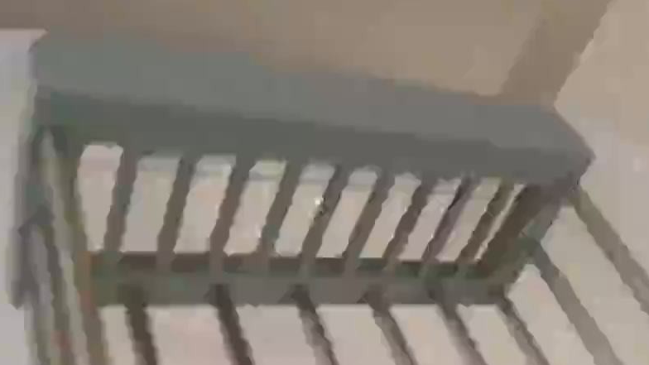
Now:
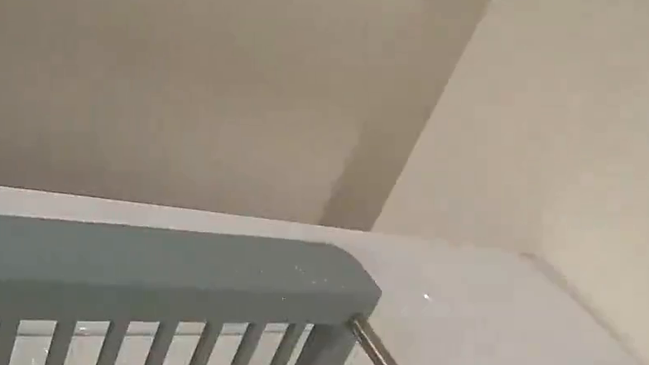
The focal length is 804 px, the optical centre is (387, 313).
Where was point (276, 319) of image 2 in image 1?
[491, 175]
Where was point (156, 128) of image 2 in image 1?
[329, 21]
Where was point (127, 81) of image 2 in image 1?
out of view
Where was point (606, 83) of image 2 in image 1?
out of view
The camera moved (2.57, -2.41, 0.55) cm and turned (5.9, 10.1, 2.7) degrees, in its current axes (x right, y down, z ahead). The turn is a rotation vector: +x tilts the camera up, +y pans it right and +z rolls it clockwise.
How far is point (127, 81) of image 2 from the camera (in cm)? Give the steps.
Match in image 1: out of view, so can't triangulate
Depth by eye ≈ 97.3 cm
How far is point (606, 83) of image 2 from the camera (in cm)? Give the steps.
Match in image 1: out of view, so can't triangulate
Depth by eye ≈ 102.1 cm
